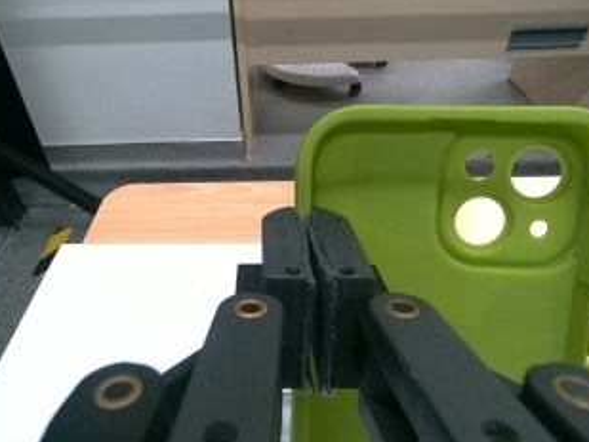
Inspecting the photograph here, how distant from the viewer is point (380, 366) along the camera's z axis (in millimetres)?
70

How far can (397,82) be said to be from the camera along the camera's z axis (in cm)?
189.6

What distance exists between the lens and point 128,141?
1399mm

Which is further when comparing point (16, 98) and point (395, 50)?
point (395, 50)

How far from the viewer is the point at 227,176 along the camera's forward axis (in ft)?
4.670

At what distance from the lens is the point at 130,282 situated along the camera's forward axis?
260 mm

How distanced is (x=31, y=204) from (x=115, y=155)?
0.320 meters

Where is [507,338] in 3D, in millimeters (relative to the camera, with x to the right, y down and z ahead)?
(71, 39, 144)

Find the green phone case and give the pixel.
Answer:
(464, 239)

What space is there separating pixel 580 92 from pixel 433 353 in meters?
1.789

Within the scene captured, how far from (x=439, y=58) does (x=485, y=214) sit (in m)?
1.142

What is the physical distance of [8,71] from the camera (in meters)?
0.973

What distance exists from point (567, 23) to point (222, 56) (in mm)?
998

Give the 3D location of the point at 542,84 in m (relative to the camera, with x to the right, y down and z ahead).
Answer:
(0.963, -0.534, 1.684)

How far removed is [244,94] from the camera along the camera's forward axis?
130.9cm

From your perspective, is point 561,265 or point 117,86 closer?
point 561,265

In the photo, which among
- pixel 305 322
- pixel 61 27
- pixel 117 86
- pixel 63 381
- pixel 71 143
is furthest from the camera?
pixel 71 143

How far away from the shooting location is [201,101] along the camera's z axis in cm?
131.2
